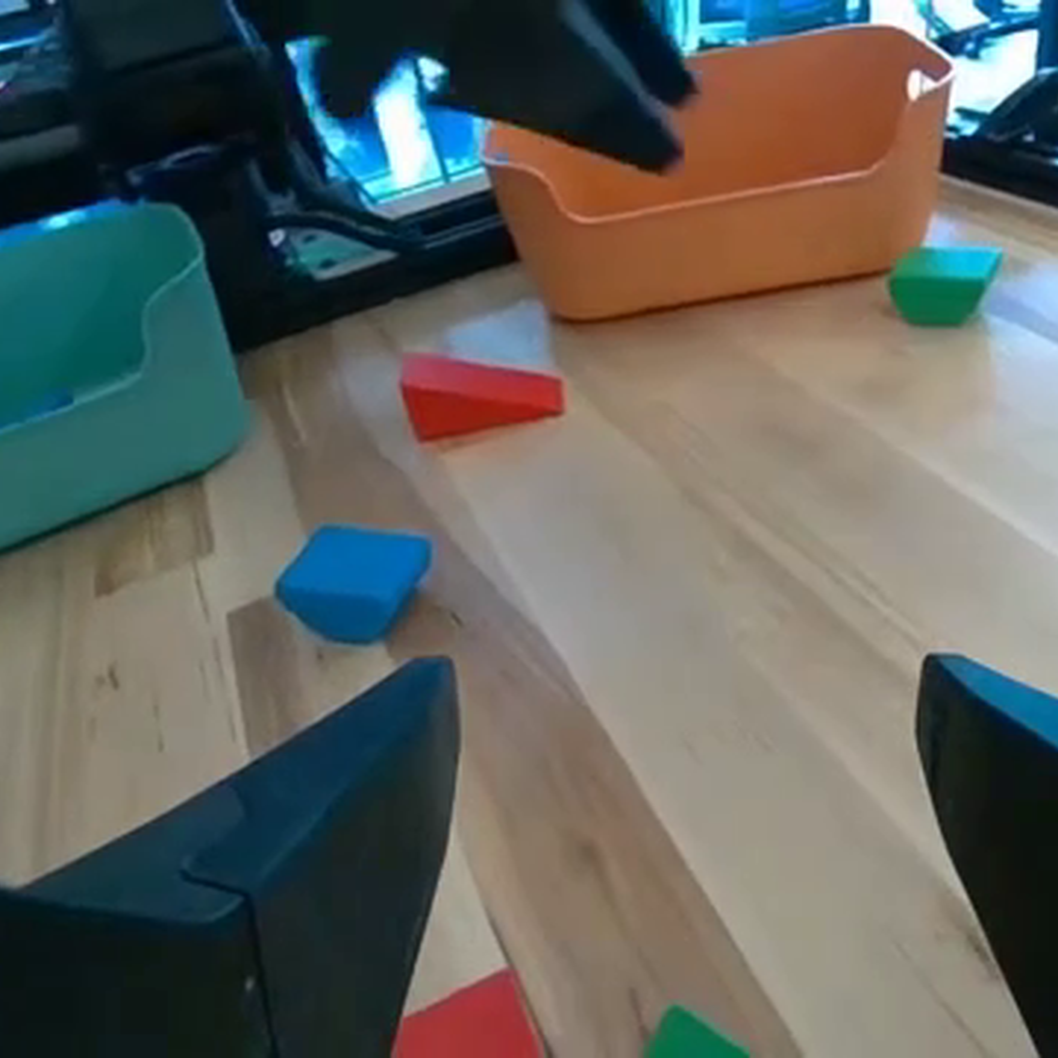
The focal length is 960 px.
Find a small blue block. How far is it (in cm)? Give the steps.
Location: (360, 568)
Opposite edges: (318, 630), (380, 530)
Apparent span = √((380 - 318)² + (630 - 530)²) = 118 px
Physical span ≈ 3.5 cm
Distance = focal length · physical span / apparent span = 960 · 3.5 / 118 = 28.5 cm
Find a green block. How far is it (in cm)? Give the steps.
Location: (938, 277)
Opposite edges: (889, 286), (985, 286)
Apparent span = 985 - 889 = 96 px
Physical span ≈ 3.6 cm
Distance = focal length · physical span / apparent span = 960 · 3.6 / 96 = 36.0 cm
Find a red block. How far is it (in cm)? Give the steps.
Location: (462, 398)
Opposite edges: (404, 398), (562, 398)
Apparent span = 562 - 404 = 158 px
Physical span ≈ 6.2 cm
Distance = focal length · physical span / apparent span = 960 · 6.2 / 158 = 37.7 cm
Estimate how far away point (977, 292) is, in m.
0.366
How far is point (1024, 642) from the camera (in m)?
0.243
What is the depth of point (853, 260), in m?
0.424
